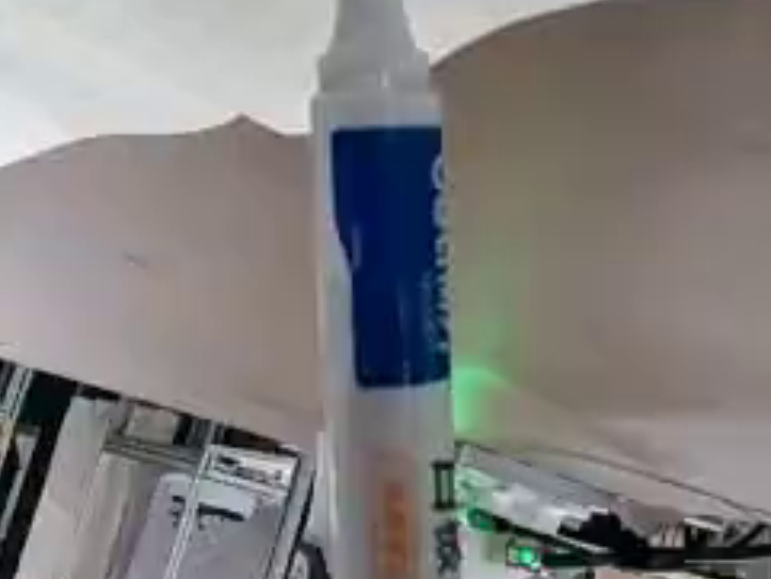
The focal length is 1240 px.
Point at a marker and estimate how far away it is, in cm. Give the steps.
Position in the image: (379, 475)
Endpoints: (324, 427), (452, 424)
Span in pixels = sqrt((452 - 324)^2 + (427 - 424)^2) = 128 px
Real span: about 1.3 cm
Distance = focal length * real span / span in pixels = 1240 * 1.3 / 128 = 12.6 cm
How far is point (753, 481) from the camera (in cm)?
60.2
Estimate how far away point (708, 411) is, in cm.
44.8
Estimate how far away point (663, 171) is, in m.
0.227
